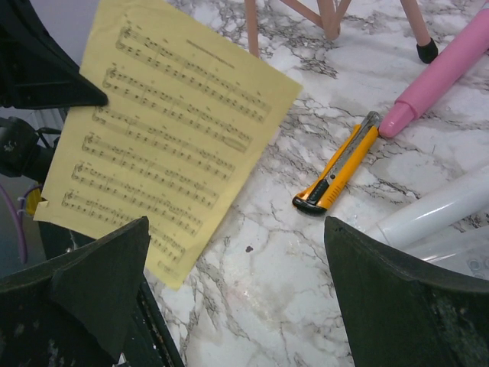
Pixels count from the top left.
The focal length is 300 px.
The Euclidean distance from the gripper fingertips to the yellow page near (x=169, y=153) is 21.4 centimeters.
